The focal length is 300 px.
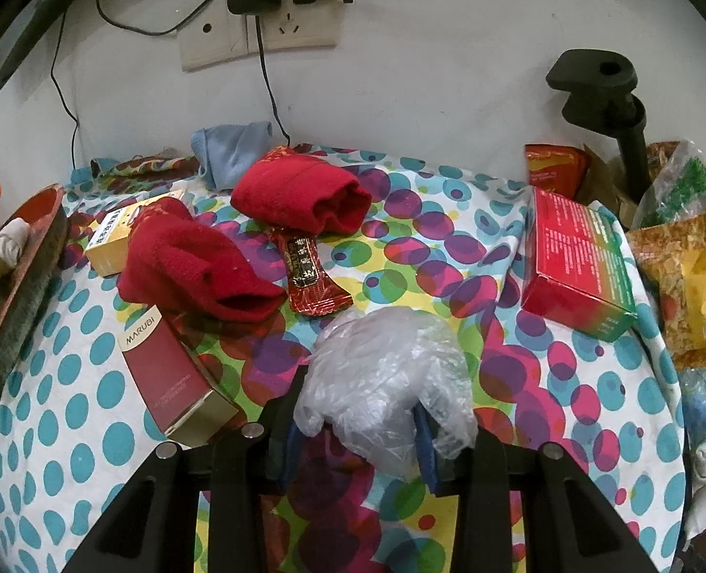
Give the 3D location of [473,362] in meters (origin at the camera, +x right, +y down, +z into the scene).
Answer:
(0.053, 0.033, 0.121)

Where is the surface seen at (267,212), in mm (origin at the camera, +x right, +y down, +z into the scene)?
(-49, -43, 161)

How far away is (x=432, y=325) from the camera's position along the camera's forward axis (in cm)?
8.5

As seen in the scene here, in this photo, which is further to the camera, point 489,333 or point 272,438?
point 489,333

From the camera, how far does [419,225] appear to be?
0.661ft

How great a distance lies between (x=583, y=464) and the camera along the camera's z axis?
89 millimetres

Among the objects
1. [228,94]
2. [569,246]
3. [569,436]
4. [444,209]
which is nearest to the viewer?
[569,436]

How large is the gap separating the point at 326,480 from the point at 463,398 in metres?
0.065

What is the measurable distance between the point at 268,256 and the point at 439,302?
107 millimetres

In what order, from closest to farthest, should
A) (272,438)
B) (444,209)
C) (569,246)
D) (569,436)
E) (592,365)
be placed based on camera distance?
(272,438) < (569,436) < (592,365) < (569,246) < (444,209)

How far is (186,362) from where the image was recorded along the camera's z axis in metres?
0.102

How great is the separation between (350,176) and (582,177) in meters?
0.236

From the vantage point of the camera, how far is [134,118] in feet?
0.850

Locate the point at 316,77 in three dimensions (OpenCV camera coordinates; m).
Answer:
(-0.035, -0.195, 0.224)

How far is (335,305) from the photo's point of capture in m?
0.148

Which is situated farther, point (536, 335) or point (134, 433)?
point (536, 335)

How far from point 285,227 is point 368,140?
156mm

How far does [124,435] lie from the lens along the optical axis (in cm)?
10.2

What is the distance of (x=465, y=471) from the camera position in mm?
63

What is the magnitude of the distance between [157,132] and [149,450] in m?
0.359

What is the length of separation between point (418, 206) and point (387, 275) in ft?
0.242

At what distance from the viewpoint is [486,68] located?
188 mm
